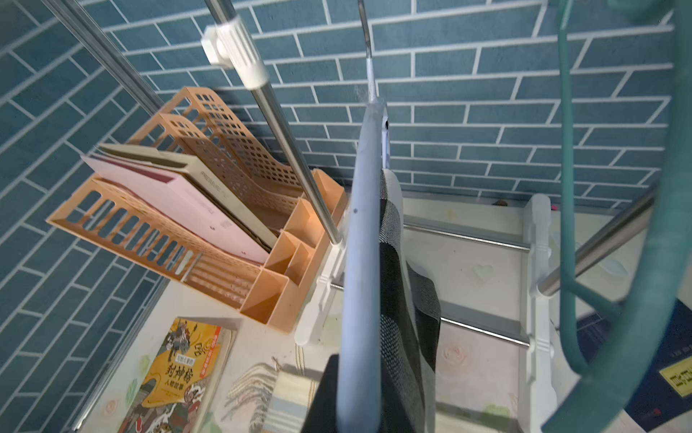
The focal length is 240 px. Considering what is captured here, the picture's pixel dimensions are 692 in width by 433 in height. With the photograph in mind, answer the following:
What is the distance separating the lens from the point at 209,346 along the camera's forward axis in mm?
480

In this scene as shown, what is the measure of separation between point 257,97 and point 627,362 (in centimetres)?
31.0

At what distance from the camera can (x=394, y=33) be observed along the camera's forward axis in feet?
1.169

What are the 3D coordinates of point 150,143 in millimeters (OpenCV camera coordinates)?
(-419, -158, 510)

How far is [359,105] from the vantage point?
46.6 centimetres

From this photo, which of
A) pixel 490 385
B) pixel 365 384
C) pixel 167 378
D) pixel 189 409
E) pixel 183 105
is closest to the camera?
pixel 365 384

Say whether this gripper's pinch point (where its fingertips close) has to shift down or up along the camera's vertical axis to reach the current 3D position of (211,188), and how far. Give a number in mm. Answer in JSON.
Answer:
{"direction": "up", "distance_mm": 97}

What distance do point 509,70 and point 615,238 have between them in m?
0.249

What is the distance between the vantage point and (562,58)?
0.273 m

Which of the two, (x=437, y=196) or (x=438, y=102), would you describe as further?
(x=437, y=196)

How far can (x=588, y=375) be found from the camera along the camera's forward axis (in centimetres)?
9.6

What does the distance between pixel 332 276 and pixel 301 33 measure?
399mm

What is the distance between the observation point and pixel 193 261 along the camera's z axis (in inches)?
23.74

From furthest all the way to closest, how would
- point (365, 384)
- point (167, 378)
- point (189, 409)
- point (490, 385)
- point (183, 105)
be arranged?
point (183, 105) → point (167, 378) → point (189, 409) → point (490, 385) → point (365, 384)

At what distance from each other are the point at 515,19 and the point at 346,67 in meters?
0.240

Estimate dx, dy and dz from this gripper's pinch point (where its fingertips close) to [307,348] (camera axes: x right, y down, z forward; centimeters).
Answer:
(-8.0, 17.1, 36.9)

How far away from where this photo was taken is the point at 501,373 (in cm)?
39.0

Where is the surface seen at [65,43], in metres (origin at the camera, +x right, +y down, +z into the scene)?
(-0.538, -0.320, 0.461)

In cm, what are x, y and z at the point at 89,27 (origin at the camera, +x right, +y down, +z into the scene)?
(-50.4, -35.5, 47.1)

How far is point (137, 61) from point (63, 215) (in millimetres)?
346

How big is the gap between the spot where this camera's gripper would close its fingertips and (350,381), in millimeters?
41

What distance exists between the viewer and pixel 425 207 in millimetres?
575

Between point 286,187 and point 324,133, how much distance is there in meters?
0.185

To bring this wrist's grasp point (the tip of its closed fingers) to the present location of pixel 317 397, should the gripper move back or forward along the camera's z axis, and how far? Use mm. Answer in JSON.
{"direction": "back", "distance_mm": 22}

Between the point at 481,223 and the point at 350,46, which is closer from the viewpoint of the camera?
the point at 350,46

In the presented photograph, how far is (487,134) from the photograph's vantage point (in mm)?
445

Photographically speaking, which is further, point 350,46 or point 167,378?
point 167,378
